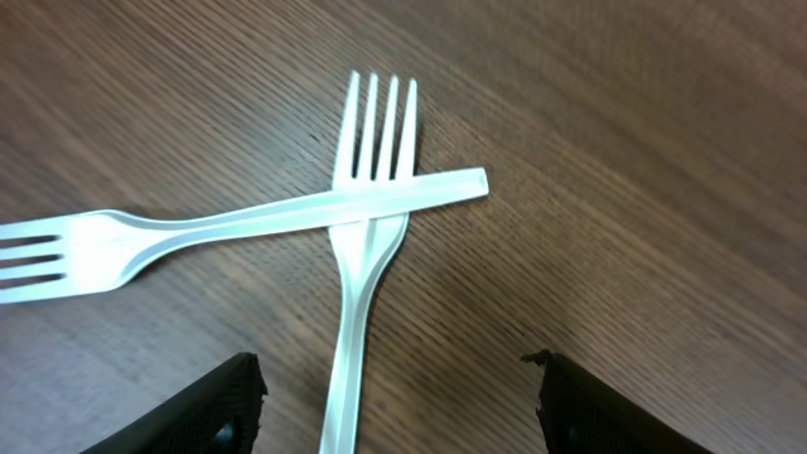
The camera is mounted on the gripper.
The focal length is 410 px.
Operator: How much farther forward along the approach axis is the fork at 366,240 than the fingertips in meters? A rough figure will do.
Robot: approx. 0.05m
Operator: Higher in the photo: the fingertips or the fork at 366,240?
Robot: the fork at 366,240
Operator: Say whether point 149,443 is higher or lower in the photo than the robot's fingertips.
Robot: lower
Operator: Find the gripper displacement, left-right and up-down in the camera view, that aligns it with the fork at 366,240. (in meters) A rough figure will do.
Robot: left: 0.01m and up: 0.01m
